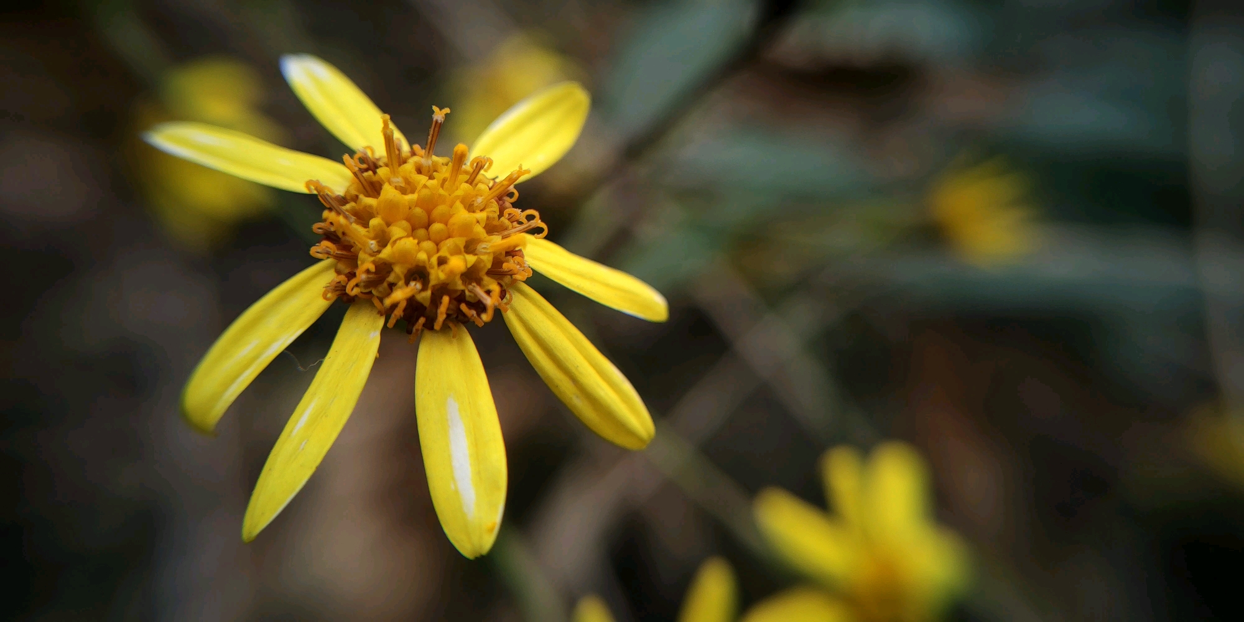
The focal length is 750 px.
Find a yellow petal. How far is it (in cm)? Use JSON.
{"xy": [316, 417], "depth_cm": 3.4}
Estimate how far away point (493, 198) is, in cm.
4.0
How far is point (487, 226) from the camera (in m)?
0.039
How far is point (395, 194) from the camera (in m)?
0.038
